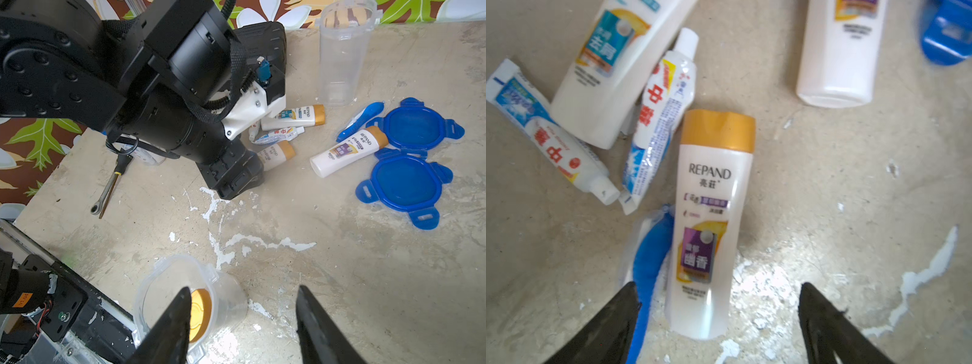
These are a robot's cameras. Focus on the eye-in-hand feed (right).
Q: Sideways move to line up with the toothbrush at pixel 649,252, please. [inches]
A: 1.6 in left to line up with the toothbrush at pixel 649,252.
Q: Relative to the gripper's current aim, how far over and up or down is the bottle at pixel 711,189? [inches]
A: Correction is 0.1 in left and 1.4 in up.
